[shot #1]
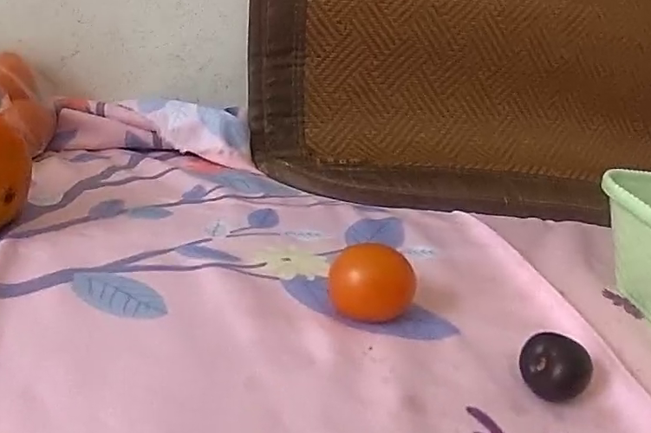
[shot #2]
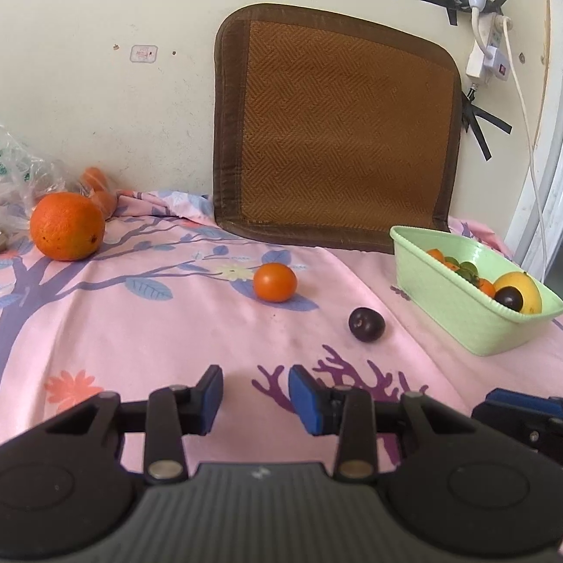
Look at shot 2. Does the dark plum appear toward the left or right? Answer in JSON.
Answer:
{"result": "right"}
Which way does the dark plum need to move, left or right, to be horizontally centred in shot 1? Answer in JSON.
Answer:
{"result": "left"}
